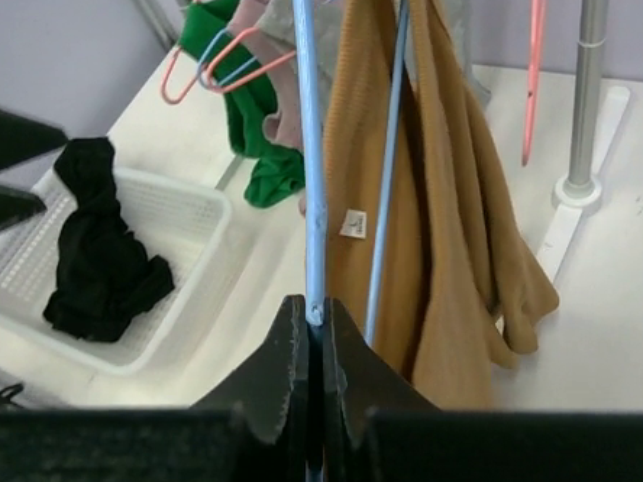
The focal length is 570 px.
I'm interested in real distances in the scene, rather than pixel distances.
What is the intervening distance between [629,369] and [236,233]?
0.532 meters

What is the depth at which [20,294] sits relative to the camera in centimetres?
84.4

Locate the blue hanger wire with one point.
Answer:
[310,167]

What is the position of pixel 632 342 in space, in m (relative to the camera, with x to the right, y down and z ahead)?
(0.338, 0.110, 0.614)

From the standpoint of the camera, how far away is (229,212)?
0.726 metres

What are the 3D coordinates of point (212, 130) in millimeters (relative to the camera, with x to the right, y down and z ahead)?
(-187, -188, 967)

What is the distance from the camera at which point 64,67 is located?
0.987 metres

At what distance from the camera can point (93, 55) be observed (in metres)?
1.033

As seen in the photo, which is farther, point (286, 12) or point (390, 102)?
point (286, 12)

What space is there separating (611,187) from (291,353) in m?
0.727

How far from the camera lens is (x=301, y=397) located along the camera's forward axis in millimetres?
84

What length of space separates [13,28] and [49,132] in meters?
0.642

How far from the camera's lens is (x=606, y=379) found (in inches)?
23.69

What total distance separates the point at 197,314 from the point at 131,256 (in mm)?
127

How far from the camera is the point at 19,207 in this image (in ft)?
1.017

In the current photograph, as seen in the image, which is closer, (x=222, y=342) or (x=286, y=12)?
(x=286, y=12)

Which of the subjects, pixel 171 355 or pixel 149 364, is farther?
pixel 171 355

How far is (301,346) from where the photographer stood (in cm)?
10.4
